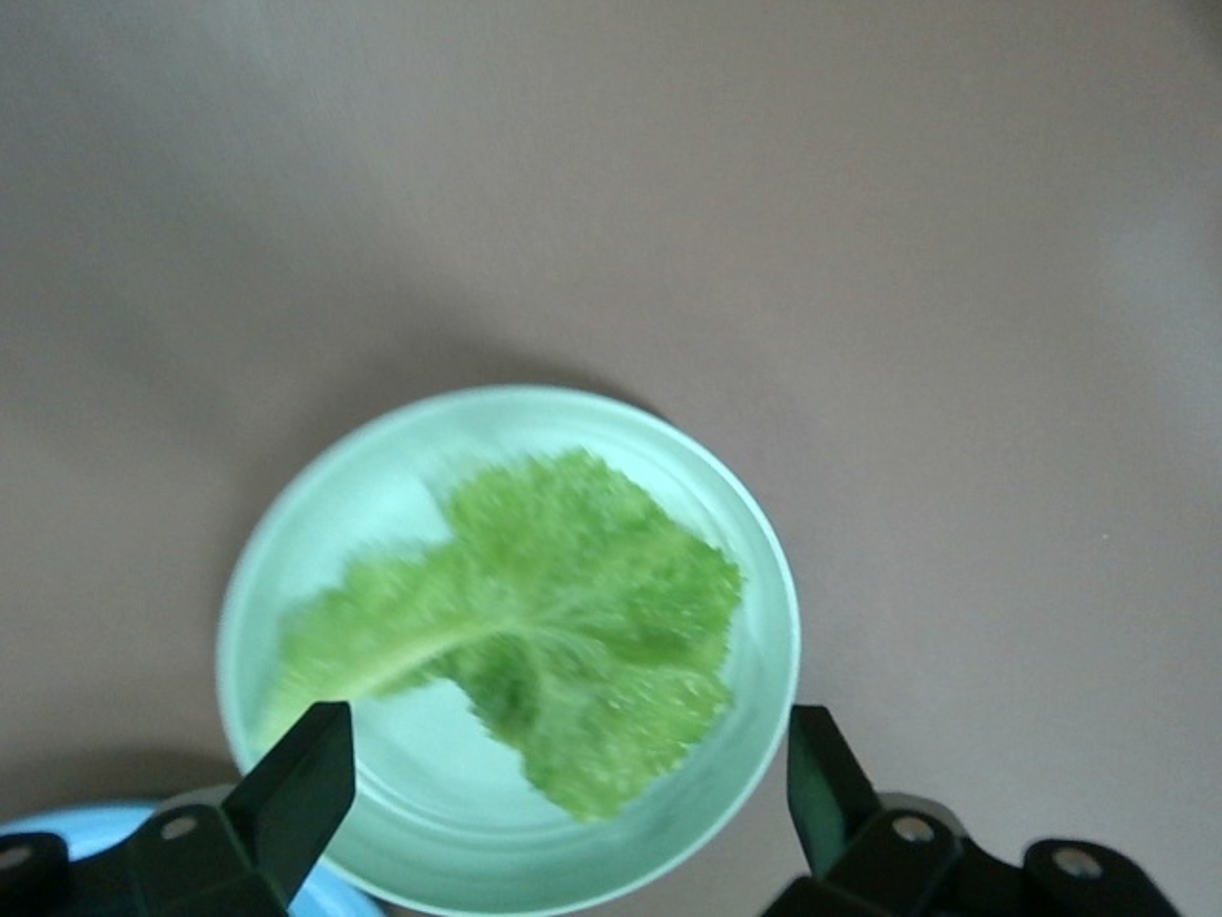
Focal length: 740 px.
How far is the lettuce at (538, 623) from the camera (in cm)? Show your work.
Real span ≈ 14.0 cm
Opposite edges: (344, 573), (719, 671)
Apparent span = √((719 - 344)² + (671 - 573)²) = 388 px
Depth = focal length · real span / apparent span = 740 · 14.0 / 388 = 26.7 cm
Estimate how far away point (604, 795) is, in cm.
26.7
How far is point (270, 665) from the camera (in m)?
0.248
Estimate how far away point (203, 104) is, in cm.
23.1
